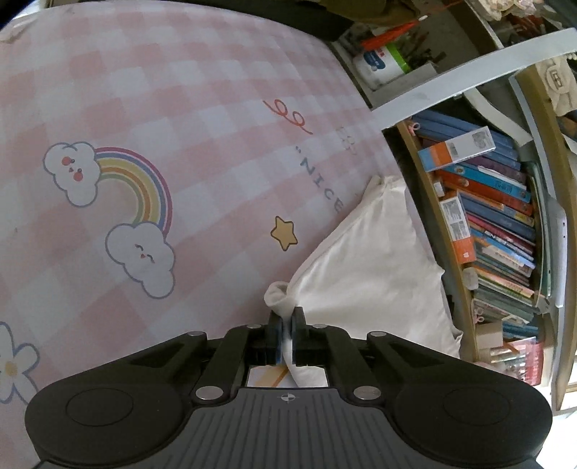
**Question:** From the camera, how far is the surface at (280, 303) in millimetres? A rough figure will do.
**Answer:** 133

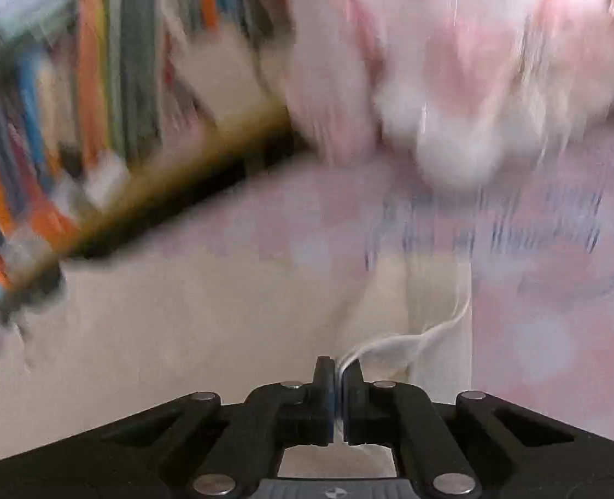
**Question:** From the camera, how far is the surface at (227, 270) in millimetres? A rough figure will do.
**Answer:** 290

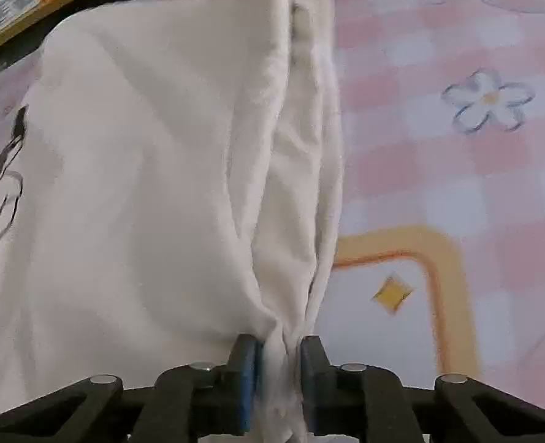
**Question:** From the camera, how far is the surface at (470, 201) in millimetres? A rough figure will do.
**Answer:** 178

